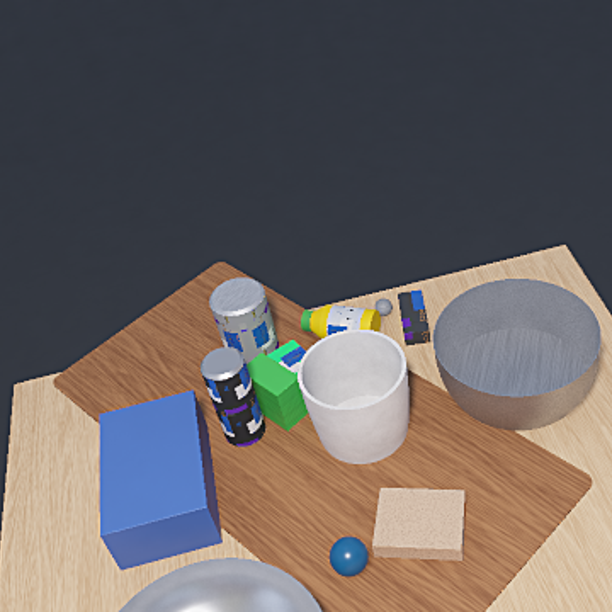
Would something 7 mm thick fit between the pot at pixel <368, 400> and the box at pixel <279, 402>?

yes

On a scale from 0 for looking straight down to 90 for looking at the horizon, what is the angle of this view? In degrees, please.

48

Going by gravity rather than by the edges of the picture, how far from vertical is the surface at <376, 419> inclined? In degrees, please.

3

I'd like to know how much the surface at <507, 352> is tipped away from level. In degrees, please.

0

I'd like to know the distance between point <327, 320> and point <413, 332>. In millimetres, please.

119

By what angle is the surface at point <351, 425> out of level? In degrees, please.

87

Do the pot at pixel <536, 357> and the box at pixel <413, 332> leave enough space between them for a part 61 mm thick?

no

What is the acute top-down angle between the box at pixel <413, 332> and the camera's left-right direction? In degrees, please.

88

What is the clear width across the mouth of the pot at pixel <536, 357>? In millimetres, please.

202

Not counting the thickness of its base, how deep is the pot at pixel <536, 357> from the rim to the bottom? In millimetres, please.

77

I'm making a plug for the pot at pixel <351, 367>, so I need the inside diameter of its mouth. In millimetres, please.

120

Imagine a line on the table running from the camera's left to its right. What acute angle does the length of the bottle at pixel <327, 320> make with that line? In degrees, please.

19

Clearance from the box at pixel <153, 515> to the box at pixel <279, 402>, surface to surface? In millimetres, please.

61

